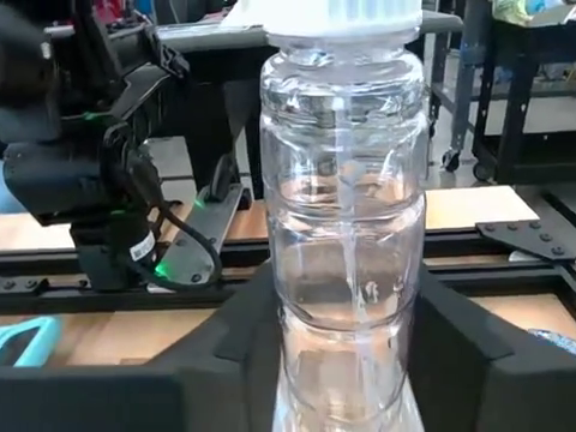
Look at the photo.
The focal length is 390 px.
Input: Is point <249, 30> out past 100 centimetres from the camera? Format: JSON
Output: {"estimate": false}
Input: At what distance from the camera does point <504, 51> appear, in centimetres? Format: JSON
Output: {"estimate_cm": 187.7}
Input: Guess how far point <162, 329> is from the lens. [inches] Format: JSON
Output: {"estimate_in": 12.0}
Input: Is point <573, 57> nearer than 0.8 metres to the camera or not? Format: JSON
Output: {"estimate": false}
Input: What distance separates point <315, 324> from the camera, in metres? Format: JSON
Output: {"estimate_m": 0.082}
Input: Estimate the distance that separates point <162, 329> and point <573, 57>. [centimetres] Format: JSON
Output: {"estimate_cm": 214.1}
